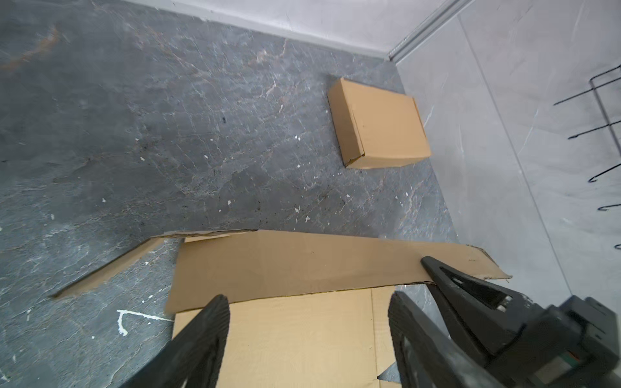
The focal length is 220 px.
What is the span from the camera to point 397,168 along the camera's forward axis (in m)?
0.567

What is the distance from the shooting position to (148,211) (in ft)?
0.842

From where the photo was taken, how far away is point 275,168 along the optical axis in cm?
36.7

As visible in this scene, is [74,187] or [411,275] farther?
[74,187]

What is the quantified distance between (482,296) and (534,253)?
59.9cm

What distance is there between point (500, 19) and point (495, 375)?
0.731 meters

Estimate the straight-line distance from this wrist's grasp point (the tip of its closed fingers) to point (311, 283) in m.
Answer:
0.050

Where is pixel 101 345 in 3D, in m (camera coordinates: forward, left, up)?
(0.210, 0.201, -0.146)

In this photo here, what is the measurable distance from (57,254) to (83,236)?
0.071 ft

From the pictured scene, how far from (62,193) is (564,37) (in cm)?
90.0

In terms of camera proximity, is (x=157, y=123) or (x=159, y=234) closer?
(x=159, y=234)

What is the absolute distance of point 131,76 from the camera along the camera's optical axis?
0.924ft

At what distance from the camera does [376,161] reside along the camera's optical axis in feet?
1.542

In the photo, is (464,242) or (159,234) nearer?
(159,234)

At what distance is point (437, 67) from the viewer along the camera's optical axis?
66.7 centimetres

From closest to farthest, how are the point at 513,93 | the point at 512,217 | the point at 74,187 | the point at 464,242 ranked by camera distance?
the point at 74,187 < the point at 513,93 < the point at 512,217 < the point at 464,242

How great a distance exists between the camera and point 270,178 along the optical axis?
35.8 centimetres

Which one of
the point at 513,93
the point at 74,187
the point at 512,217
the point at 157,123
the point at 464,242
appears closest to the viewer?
the point at 74,187

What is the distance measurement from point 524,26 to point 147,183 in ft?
2.709

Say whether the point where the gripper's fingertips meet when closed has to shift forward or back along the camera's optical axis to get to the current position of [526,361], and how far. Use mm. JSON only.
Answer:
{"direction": "forward", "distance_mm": 40}

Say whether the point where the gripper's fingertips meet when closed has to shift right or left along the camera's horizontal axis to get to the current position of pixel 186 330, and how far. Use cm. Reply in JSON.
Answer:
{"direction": "left", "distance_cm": 4.0}

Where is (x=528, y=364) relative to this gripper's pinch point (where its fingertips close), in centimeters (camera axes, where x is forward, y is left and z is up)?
(3.9, -13.4, -5.2)

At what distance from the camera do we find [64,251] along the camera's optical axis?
0.213 meters

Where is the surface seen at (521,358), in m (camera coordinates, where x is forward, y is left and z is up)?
(0.135, -0.131, -0.102)

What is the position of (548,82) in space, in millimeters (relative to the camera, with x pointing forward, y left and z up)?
(503, -553, 218)

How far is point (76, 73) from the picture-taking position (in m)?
0.251

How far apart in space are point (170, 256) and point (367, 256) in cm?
22.7
